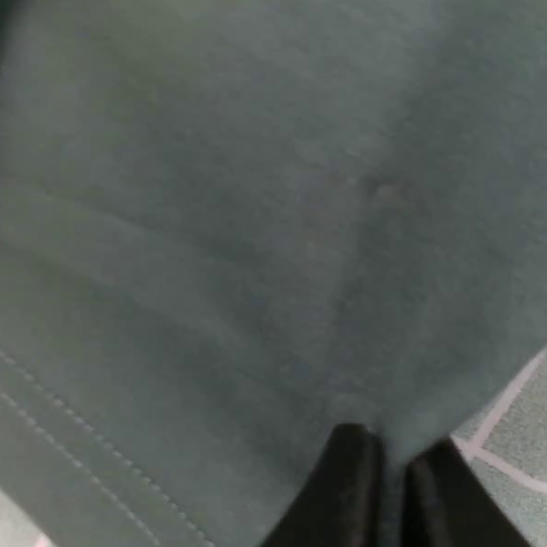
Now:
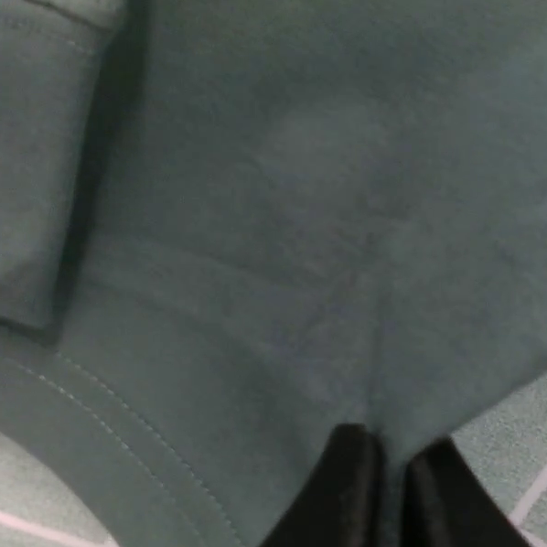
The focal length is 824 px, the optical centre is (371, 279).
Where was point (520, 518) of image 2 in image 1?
[482, 439]
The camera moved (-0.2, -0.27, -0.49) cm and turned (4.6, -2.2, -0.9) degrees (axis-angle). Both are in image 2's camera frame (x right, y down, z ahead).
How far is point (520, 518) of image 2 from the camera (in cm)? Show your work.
Same point in image 1: (482, 439)
Lens distortion: small
Without the rotation = (482, 439) rotated by (-4.6, 2.2, 0.9) degrees = (514, 512)
Disparity in x = 514 − 520 = -6 px, too small to triangulate
Depth by eye ≈ 19.1 cm
